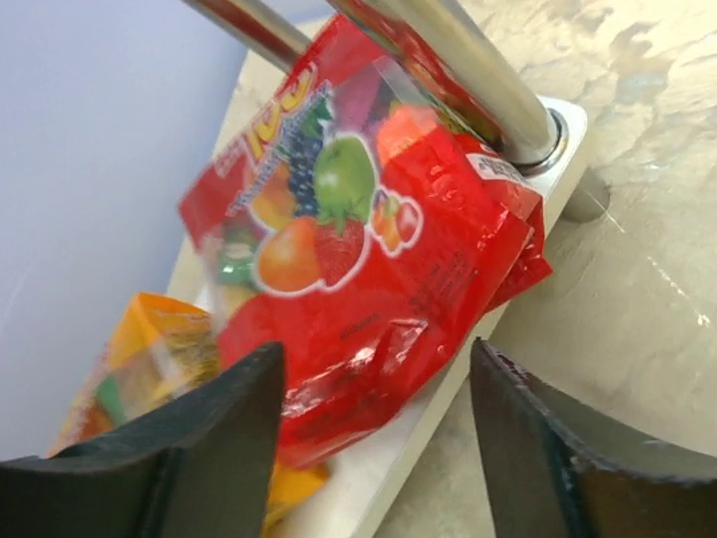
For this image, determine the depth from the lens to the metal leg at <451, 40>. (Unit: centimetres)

15.7

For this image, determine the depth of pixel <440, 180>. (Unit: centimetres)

17.0

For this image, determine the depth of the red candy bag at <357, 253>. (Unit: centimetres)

19.2

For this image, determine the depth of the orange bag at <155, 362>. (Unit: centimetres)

25.5

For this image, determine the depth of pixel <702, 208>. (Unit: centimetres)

22.7

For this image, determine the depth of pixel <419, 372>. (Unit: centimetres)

17.6

